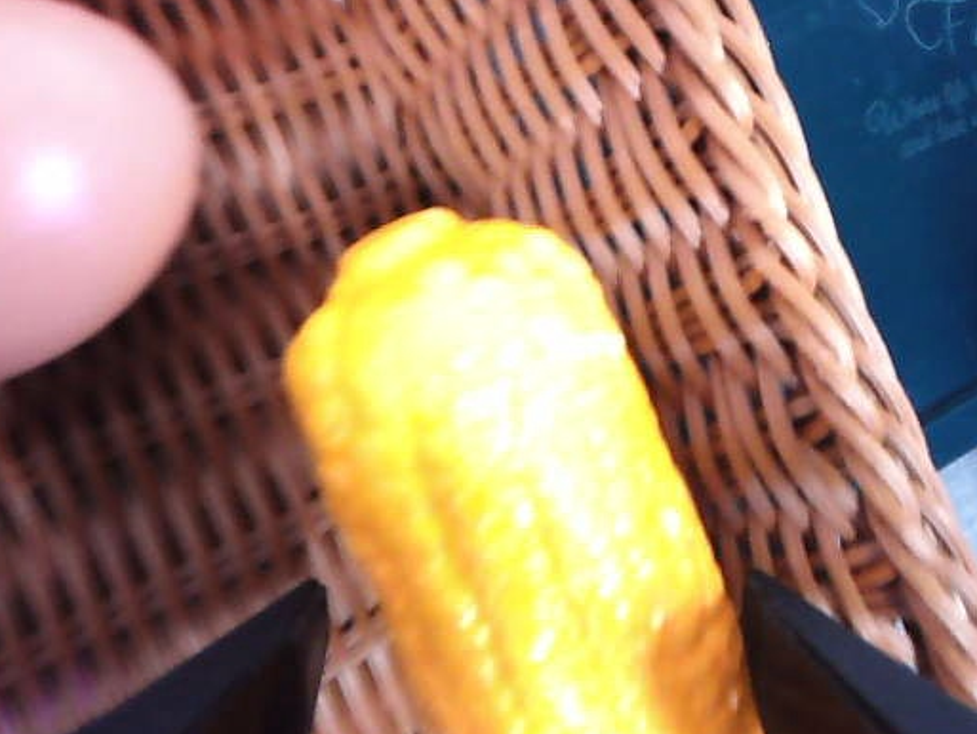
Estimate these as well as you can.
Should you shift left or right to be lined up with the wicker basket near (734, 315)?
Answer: Right
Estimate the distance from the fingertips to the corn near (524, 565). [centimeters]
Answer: 2.2 cm
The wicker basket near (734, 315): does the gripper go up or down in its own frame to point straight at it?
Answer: Up
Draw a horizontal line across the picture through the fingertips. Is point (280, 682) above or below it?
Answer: Below
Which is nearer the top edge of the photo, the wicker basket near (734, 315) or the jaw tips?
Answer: The wicker basket near (734, 315)
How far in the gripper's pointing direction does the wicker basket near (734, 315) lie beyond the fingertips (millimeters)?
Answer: 12 mm
